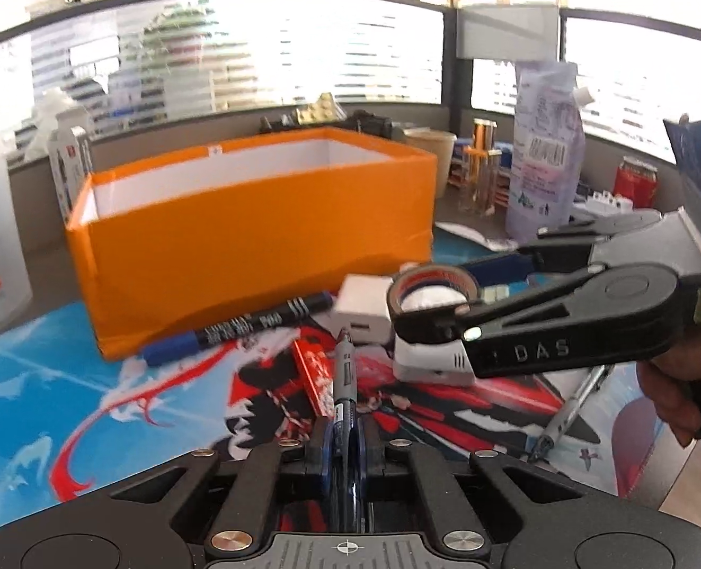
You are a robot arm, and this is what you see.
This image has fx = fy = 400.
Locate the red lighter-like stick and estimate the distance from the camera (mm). [314, 372], 224 millimetres
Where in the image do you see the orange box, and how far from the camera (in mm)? [253, 229], 255 millimetres
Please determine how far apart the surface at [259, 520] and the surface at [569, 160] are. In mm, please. 408 millimetres
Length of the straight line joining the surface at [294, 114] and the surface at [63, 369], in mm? I'd say 503 millimetres.
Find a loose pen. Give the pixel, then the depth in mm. [566, 414], 190 millimetres
